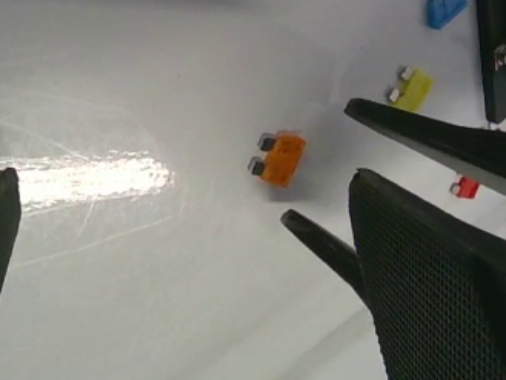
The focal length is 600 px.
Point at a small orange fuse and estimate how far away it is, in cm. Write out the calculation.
Position in the image: (283, 148)
Edge pixels: (266, 182), (287, 131)
Size in pixels = sqrt((287 - 266)**2 + (182 - 131)**2) = 55 px
True size ~ 2.0 cm
Depth = focal length * true size / size in pixels = 600 * 2.0 / 55 = 21.8 cm
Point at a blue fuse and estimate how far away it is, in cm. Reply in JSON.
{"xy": [448, 0], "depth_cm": 23.6}
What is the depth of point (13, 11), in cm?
14.4
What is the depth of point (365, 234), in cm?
13.5
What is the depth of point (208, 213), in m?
0.209
